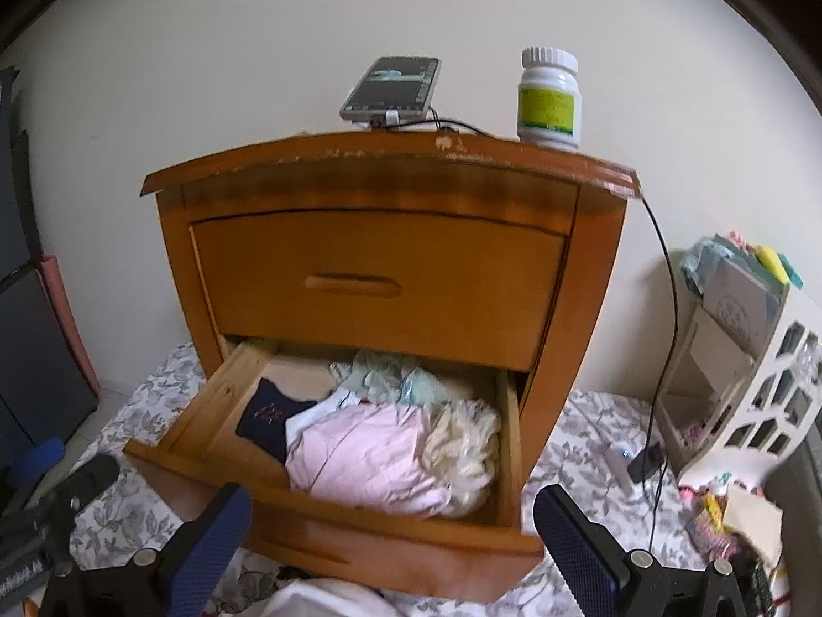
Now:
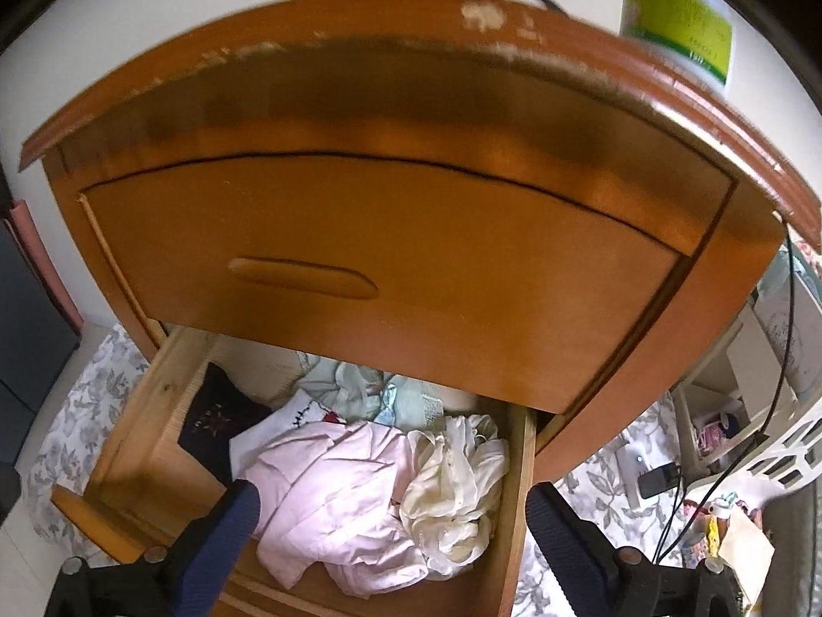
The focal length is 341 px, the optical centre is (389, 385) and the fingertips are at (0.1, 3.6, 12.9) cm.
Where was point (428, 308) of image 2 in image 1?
[431, 297]
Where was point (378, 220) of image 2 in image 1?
[401, 245]
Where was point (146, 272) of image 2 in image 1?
[229, 291]
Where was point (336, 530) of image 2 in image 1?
[374, 477]
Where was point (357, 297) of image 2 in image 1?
[388, 296]
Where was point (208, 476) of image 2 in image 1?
[262, 453]
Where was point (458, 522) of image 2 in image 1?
[468, 457]
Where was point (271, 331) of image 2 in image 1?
[327, 330]
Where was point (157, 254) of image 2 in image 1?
[246, 274]
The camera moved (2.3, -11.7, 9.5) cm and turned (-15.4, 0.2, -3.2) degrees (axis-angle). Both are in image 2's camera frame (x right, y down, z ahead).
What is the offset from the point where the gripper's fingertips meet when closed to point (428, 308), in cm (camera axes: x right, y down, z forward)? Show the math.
Match in image 1: (431, 297)
Lens distortion: small
Without the rotation = (431, 297) rotated by (15.4, -0.2, 3.2) degrees = (443, 192)
Disparity in y = 192 − 308 = -116 px
Pixels from centre = 192 − 385 = -193 px
Depth = (focal length × move down − pixels from centre × move ahead) / disparity = (341 × (-11.7) − (-193) × 9.5) / (-116) = (-3989.7 − (-1833.5)) / (-116) = -2156.2 / (-116) = 18.6 cm
Right of the camera = (x − centre x) × depth / focal length = (428 − 389) × 18.6 / 341 = 2.1 cm
Down from the camera = (y − centre y) × depth / focal length = (308 − 385) × 18.6 / 341 = -4.2 cm
From the fingertips = (right, down, depth) − fingertips = (2.1, -4.2, 18.6) − (0.1, 3.6, 12.9) = (2.0, -7.8, 5.7) cm
If I closed now, would that point be between the fingertips? no
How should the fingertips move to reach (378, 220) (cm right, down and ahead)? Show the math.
Match in image 1: (401, 245)
Lens distortion: small
Without the rotation = (401, 245) rotated by (15.4, -0.2, 3.2) degrees = (414, 122)
Disparity in y = 122 − 220 = -98 px
Pixels from centre = 122 − 385 = -263 px
Depth = (focal length × move down − pixels from centre × move ahead) / disparity = (341 × (-11.7) − (-263) × 9.5) / (-98) = (-3989.7 − (-2498.5)) / (-98) = -1491.2 / (-98) = 15.2 cm
Right of the camera ≈ -0.5 cm
Down from the camera ≈ -8.0 cm
From the fingertips = (right, down, depth) − fingertips = (-0.5, -8.0, 15.2) − (0.1, 3.6, 12.9) = (-0.6, -11.6, 2.3) cm
If I closed now, would that point be between the fingertips? no
